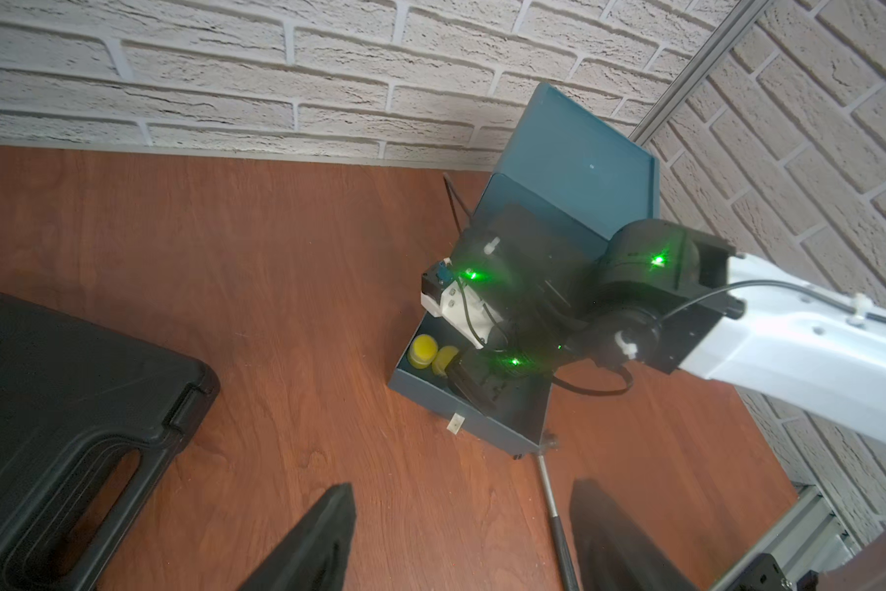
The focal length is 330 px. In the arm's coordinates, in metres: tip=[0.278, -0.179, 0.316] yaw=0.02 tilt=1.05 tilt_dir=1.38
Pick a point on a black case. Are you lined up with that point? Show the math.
Black case: at (76, 399)
Going straight down, the gripper lands at: (360, 511)
Offset right in the image ≈ -0.230 m
Offset up in the image ≈ 0.068 m
Image right, in the arm's axes = (cos(yaw), sin(yaw)) = (cos(0.02), sin(0.02)) = (1.000, 0.020)
Image up, in the arm's axes = (-sin(yaw), cos(yaw)) = (-0.020, 1.000)
Move = offset right × image right + offset up × image up = -0.230 × (1.000, 0.020) + 0.068 × (-0.020, 1.000) = (-0.231, 0.063) m
Goal = tip + move = (0.278, -0.179) + (-0.231, 0.063) = (0.047, -0.116) m
Distance to move = √((-0.231)² + 0.063²) = 0.239 m
Lined up (within 0.02 m)? 0.239 ≥ 0.02, so no
